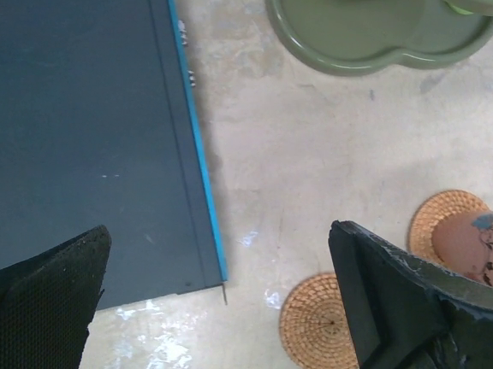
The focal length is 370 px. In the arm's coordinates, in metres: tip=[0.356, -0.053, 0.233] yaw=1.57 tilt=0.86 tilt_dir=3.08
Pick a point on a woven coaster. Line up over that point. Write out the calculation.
Woven coaster: at (313, 324)
Going straight down, the gripper lands at: (219, 199)
Gap right in the image ≈ 0.096 m
Gap up in the image ≈ -0.126 m
Image right, in the arm's axes = (cos(yaw), sin(yaw)) = (cos(1.57), sin(1.57)) = (0.001, 1.000)
Image up, in the arm's axes = (-sin(yaw), cos(yaw)) = (-1.000, 0.001)
Move = gap right × image right + gap up × image up = 0.096 × (0.001, 1.000) + (-0.126) × (-1.000, 0.001) = (0.126, 0.096) m
New position = tip + move = (0.356, -0.053) + (0.126, 0.096) = (0.482, 0.043) m
Length of the move = √(0.126² + 0.096²) = 0.158 m
Lined up before the move (within 0.02 m)? 0.158 ≥ 0.02, so no
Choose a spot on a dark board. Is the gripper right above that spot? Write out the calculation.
Dark board: at (38, 147)
Going straight down, the gripper lands at: (219, 199)
Gap right in the image ≈ -0.153 m
Gap up in the image ≈ 0.047 m
Image right, in the arm's axes = (cos(yaw), sin(yaw)) = (cos(1.57), sin(1.57)) = (0.001, 1.000)
Image up, in the arm's axes = (-sin(yaw), cos(yaw)) = (-1.000, 0.001)
Move = gap right × image right + gap up × image up = -0.153 × (0.001, 1.000) + 0.047 × (-1.000, 0.001) = (-0.047, -0.153) m
New position = tip + move = (0.356, -0.053) + (-0.047, -0.153) = (0.309, -0.206) m
Length of the move = √((-0.047)² + (-0.153)²) = 0.160 m
Lined up (within 0.02 m)? 0.160 ≥ 0.02, so no
